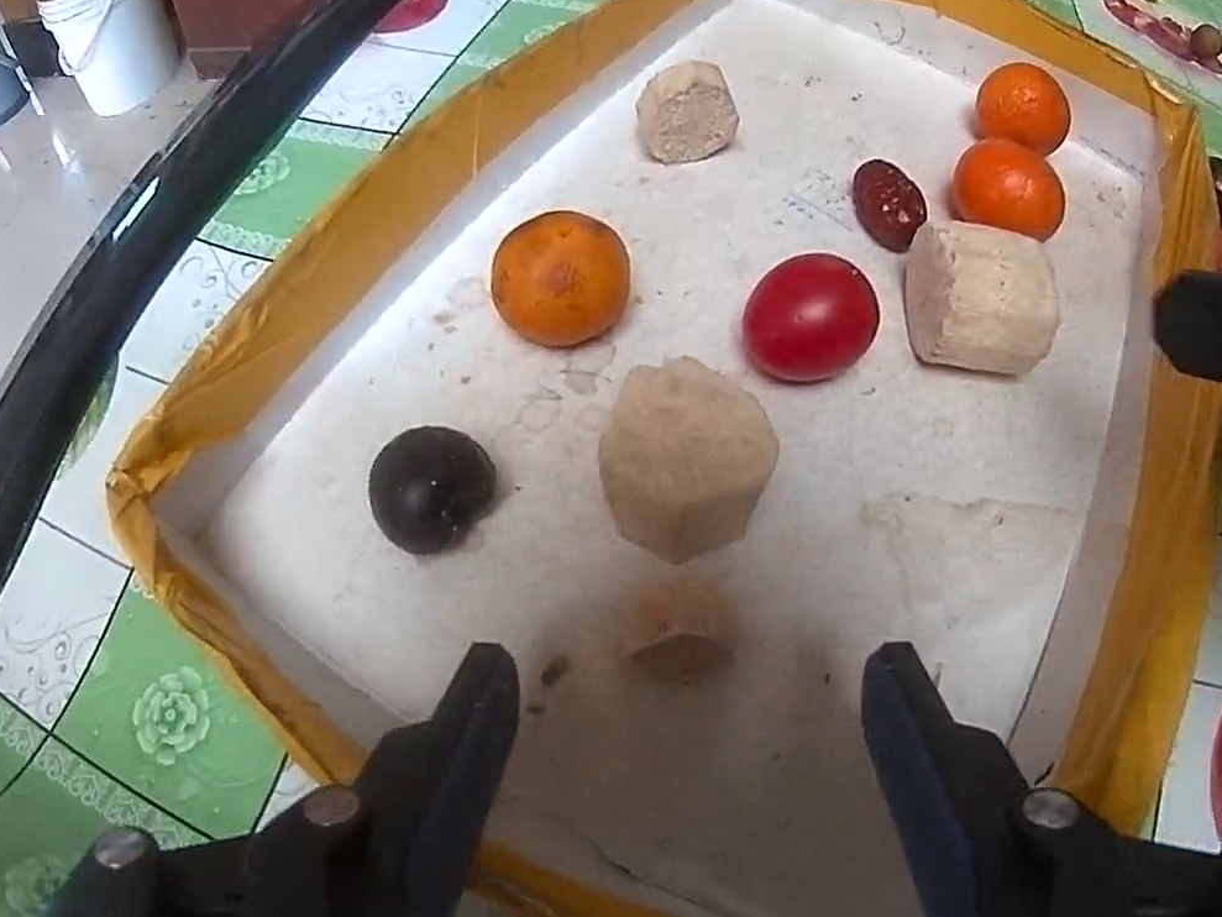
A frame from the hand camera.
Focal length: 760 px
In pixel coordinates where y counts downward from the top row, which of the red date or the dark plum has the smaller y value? the red date
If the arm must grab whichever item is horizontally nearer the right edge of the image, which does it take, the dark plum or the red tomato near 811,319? the red tomato
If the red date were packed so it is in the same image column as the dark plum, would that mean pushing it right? no
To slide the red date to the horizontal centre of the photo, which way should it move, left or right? left
